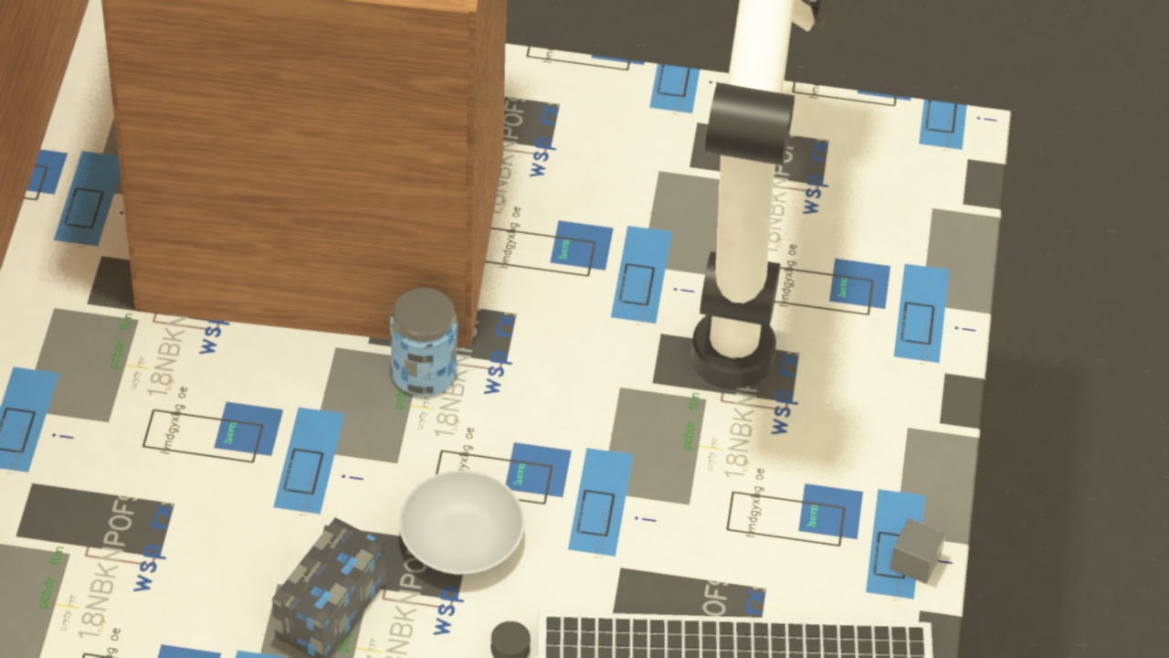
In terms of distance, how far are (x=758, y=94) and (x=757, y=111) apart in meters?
0.023

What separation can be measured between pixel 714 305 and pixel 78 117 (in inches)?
34.02

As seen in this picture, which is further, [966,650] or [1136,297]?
[1136,297]

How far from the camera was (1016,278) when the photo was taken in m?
5.042

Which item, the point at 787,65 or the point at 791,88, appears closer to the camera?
the point at 791,88

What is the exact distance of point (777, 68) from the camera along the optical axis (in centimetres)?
357.5

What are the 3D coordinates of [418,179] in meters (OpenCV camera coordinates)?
(-0.183, -0.165, 3.793)

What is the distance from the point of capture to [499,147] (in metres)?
4.121

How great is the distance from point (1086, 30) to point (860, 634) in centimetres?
183.4

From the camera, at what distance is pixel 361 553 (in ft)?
12.282

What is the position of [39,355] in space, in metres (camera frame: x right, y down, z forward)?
(-0.633, 0.030, 3.994)

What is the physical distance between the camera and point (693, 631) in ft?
12.370

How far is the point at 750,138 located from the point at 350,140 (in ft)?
1.614

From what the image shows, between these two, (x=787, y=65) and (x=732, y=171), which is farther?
(x=787, y=65)

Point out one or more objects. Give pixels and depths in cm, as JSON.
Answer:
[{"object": "block", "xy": [917, 550], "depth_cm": 381.2}, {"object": "box", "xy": [329, 589], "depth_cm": 371.3}]

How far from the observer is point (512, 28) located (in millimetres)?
5314

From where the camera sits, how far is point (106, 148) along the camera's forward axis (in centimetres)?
419.2

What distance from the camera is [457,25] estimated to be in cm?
359.0
